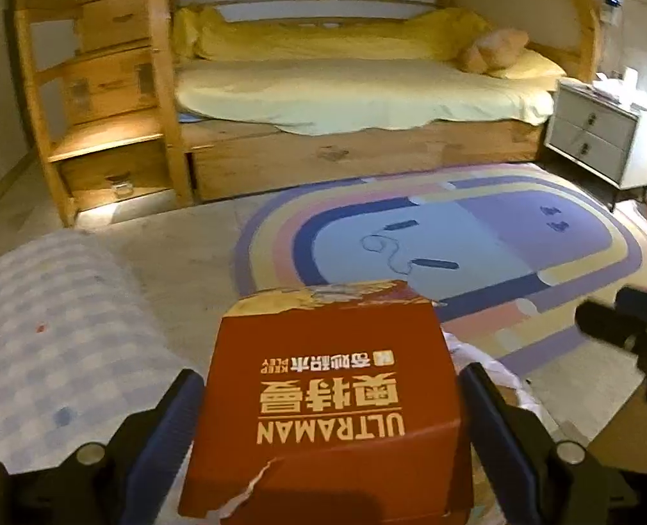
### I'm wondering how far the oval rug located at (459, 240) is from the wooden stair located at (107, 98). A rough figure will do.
That's roughly 137 cm.

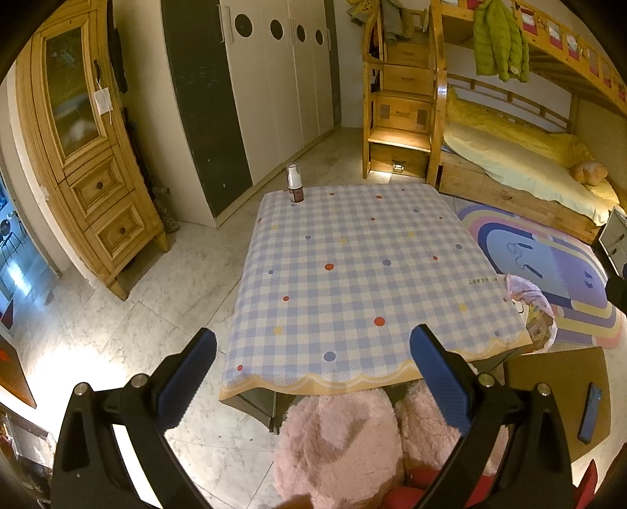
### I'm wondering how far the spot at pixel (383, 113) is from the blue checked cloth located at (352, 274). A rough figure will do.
That's roughly 159 cm.

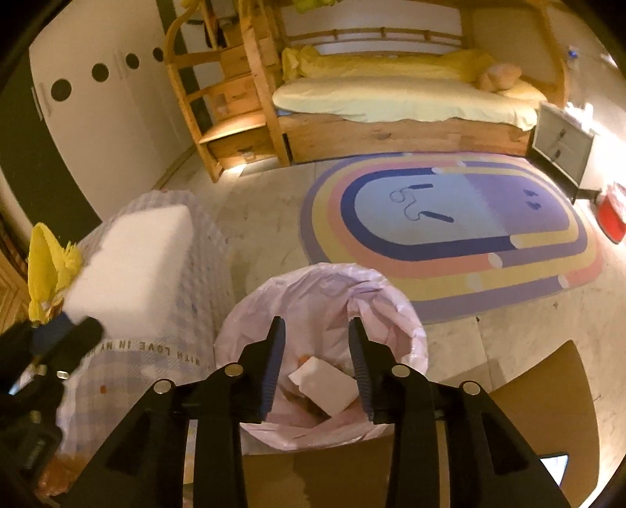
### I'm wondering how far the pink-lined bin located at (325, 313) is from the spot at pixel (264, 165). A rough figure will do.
That's roughly 114 cm.

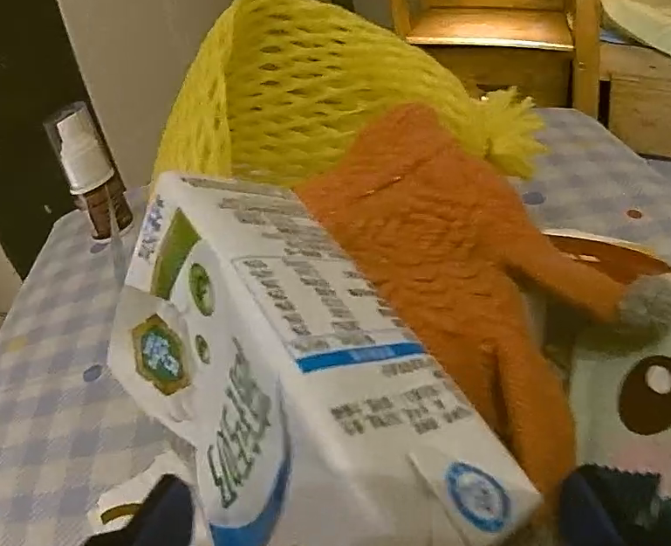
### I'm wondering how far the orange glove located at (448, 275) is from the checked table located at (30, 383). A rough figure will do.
That's roughly 23 cm.

